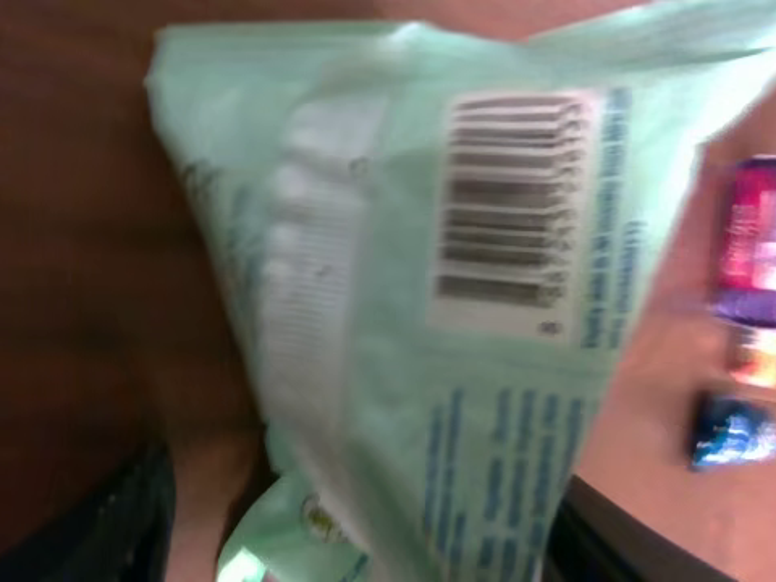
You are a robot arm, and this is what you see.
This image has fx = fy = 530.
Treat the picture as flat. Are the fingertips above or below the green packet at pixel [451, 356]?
Below
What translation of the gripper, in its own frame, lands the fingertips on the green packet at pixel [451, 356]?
Right 1.7 cm, up 3.6 cm, back 1.5 cm
